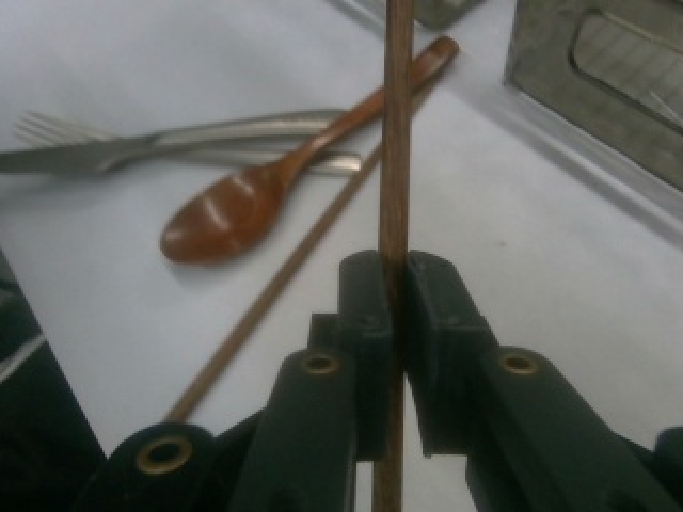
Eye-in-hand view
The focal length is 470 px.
**Question:** Not the pixel distance, the real one: how far is the fork @ 65,131 from the wooden spoon @ 229,214 (inches)?
**Answer:** 5.1

**Question:** Not the pixel distance, the real one: how far is point 86,146 from point 182,184 (inches)?
**Answer:** 2.3

**Question:** Not the pixel distance, the real one: how far is point 43,197 from point 536,397 (inches)?
**Answer:** 11.3

**Question:** Not the pixel distance, the real one: how far is point 513,182 from point 295,282 (inches)?
**Answer:** 4.4

